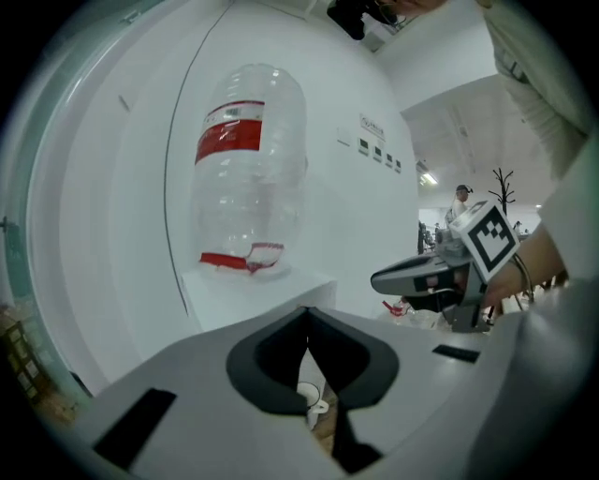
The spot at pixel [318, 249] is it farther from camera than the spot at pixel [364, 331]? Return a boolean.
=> True
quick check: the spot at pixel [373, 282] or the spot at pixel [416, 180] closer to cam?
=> The spot at pixel [373, 282].
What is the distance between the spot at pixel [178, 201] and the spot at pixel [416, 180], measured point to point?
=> 167.5 cm.
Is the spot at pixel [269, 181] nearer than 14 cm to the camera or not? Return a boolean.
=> False
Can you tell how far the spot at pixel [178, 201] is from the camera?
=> 37.2 cm.
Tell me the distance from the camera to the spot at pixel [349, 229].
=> 69.1 cm.
